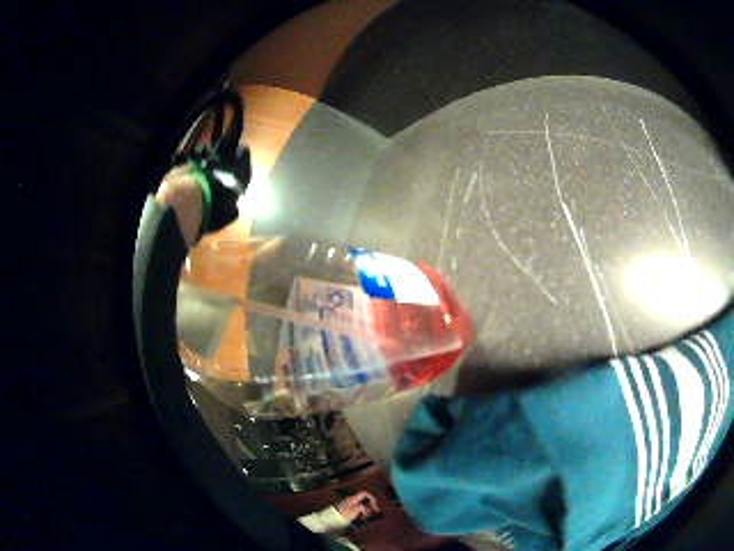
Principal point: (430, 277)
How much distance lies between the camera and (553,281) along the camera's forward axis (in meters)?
0.147

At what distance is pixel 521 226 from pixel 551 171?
0.262 feet

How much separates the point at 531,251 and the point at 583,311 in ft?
0.258

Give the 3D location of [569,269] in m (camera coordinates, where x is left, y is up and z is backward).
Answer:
(-0.124, 0.007, -0.137)

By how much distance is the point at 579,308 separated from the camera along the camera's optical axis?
124 mm

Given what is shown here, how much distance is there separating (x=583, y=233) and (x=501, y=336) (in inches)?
5.07

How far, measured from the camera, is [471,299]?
21.0cm

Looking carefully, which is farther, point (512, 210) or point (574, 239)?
point (512, 210)

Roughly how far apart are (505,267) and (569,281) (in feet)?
0.228

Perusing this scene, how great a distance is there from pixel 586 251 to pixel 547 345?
0.298ft

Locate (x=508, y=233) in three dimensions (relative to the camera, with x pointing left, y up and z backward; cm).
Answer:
(-8.7, 5.0, -19.5)

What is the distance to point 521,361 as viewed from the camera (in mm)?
149

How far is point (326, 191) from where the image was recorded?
0.589 metres

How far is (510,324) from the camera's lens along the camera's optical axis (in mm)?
169

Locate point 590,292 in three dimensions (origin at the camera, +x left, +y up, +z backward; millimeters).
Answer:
(-134, -13, -119)

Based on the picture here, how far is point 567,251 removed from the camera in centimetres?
14.2

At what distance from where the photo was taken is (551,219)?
0.519 ft

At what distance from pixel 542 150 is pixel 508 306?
20.0cm

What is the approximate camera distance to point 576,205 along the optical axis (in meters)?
0.139

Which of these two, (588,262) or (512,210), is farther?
(512,210)
